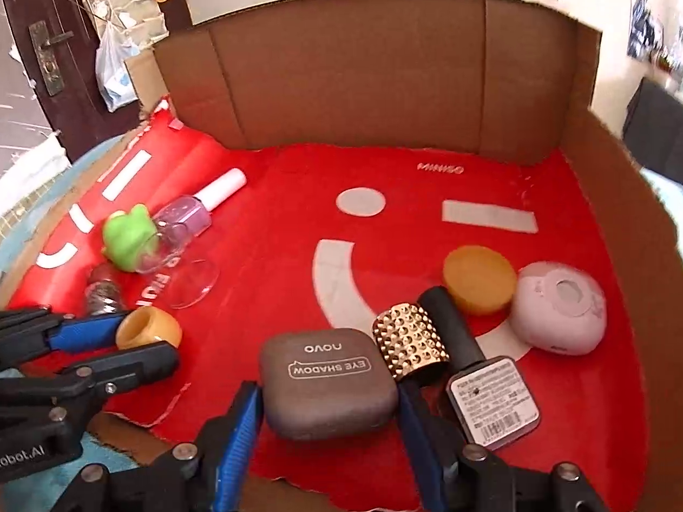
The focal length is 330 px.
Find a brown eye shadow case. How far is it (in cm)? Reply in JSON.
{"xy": [327, 384], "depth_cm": 10.9}
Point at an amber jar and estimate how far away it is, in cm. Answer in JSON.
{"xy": [149, 326], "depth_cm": 14.4}
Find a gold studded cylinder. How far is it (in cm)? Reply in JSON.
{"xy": [411, 340], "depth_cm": 12.8}
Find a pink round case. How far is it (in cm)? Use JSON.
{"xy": [559, 308], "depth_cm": 12.2}
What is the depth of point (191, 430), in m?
0.133
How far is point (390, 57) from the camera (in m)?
0.187
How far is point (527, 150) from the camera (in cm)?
20.7
